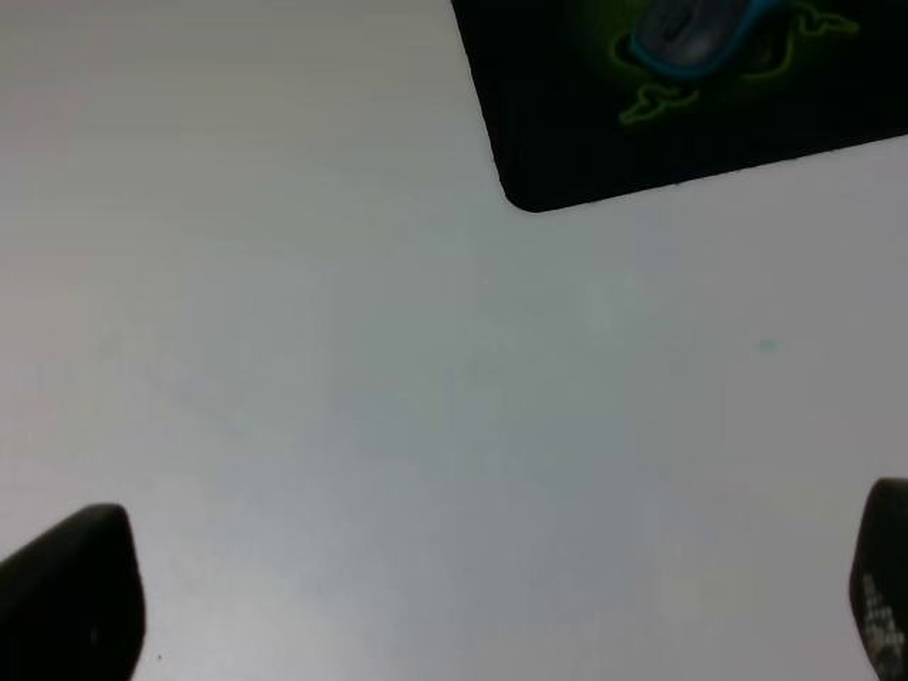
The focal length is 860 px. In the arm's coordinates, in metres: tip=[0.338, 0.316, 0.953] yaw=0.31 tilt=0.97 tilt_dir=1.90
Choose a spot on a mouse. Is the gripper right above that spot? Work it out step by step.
Mouse: at (683, 39)
Where the gripper would land: below the image
Error right in the image ≈ 0.114 m
Error up in the image ≈ 0.356 m
Image right, in the arm's axes = (cos(yaw), sin(yaw)) = (cos(0.31), sin(0.31)) = (0.952, 0.305)
Image up, in the arm's axes = (-sin(yaw), cos(yaw)) = (-0.305, 0.952)
Move = error right × image right + error up × image up = 0.114 × (0.952, 0.305) + 0.356 × (-0.305, 0.952) = (0.000, 0.374) m
New position = tip + move = (0.338, 0.316) + (0.000, 0.374) = (0.338, 0.690) m
Length of the move = √(0.000² + 0.374²) = 0.374 m
Lined up (within 0.02 m)? 0.374 ≥ 0.02, so no
